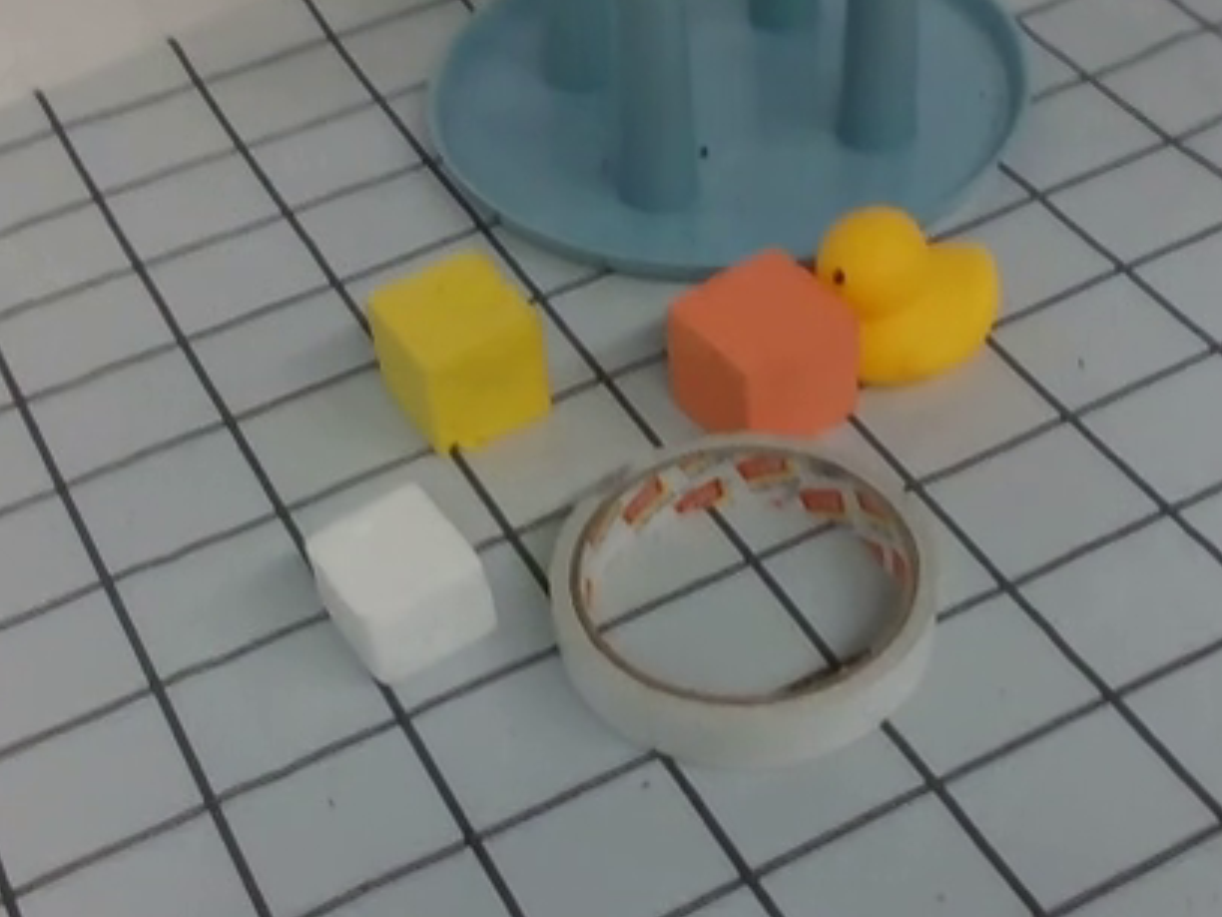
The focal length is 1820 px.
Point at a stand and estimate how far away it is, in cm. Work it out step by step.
Position in the image: (968, 94)
Edges: (435, 80), (1022, 80)
Size in pixels = 1022 - 435 = 587 px
Physical size: about 18.9 cm
Distance from the camera = focal length * physical size / size in pixels = 1820 * 18.9 / 587 = 58.6 cm
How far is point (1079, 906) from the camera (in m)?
0.389
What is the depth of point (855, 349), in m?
0.469
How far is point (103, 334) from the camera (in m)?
0.537
